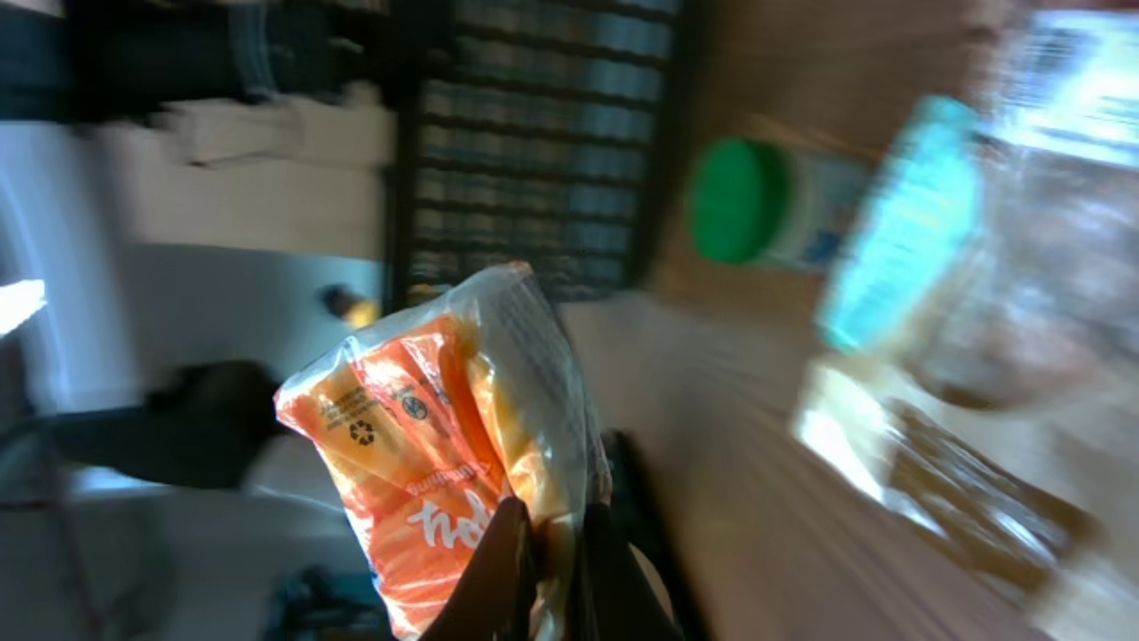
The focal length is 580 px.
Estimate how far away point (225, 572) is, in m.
2.602
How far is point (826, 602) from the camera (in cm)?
32.7
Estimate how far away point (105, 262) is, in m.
0.361
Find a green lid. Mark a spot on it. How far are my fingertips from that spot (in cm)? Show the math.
Where the fingertips would meet: at (563, 530), depth ≈ 9.5 cm
Green lid: at (741, 187), depth ≈ 28.9 cm
Ahead = object depth - fingertip depth = 28.9 - 9.5 = 19.4 cm
Right of the fingertips ≈ 8.9 cm
Down from the fingertips ≈ -10.0 cm
Straight-line distance = sqrt(ahead^2 + right^2 + down^2) = sqrt(19.4^2 + 8.9^2 + (-10.0)^2) = 23.6 cm
